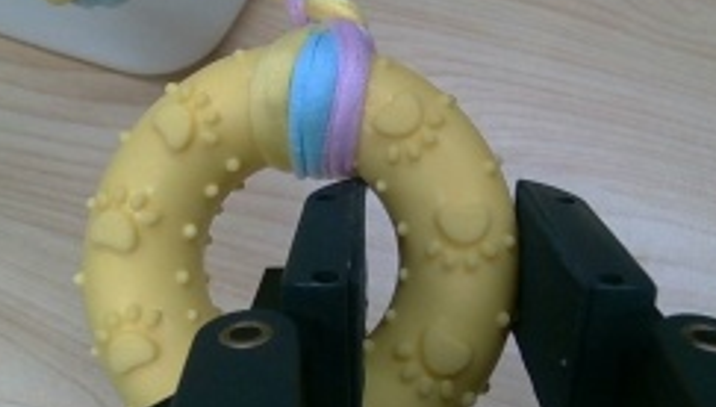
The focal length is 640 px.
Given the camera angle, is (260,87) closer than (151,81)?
Yes

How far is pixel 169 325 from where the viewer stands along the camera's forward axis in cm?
9.7

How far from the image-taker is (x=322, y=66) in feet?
0.310

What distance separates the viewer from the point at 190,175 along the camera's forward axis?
9.8 cm

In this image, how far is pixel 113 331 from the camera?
9.6 cm

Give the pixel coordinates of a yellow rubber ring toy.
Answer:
[198, 240]

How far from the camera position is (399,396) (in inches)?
3.61

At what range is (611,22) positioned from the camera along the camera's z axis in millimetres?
262

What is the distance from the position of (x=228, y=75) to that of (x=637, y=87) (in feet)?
0.663

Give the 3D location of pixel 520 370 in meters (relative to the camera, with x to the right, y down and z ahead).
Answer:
(0.054, 0.055, 0.210)

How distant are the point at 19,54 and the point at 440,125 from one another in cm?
22.8

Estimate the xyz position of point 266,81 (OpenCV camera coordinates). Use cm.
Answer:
(-1.3, -1.8, 9.6)

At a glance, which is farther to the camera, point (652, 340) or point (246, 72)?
point (246, 72)

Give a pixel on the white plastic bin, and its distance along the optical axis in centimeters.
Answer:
[131, 36], 24.5 centimeters

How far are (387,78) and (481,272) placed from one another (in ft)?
0.105

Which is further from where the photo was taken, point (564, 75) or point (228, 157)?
point (564, 75)

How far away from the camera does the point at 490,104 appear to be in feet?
0.814

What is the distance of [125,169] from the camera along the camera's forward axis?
0.098 meters

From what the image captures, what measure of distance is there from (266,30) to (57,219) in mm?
108
